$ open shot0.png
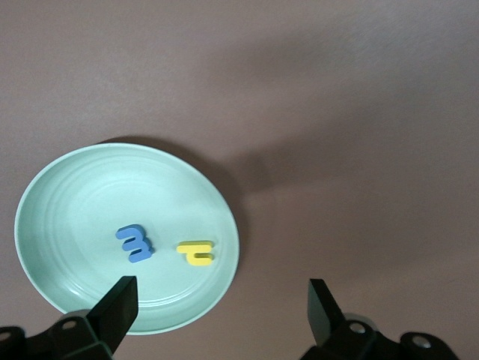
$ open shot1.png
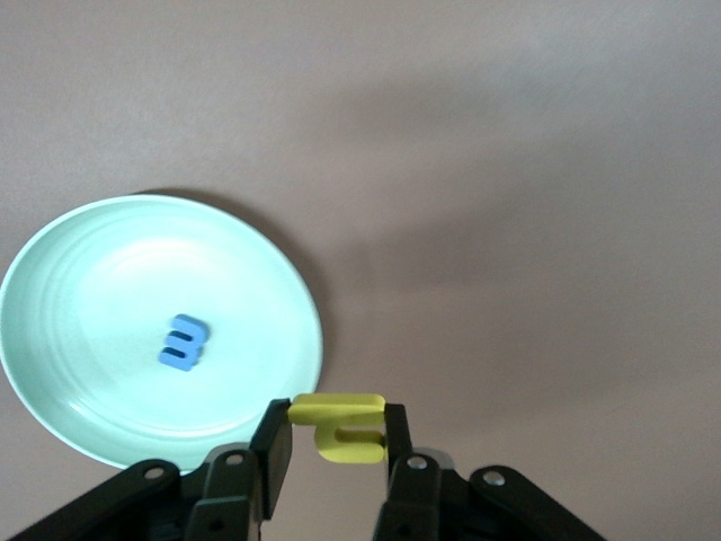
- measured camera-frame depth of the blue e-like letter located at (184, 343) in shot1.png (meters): 0.30
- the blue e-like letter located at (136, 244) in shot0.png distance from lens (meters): 0.28
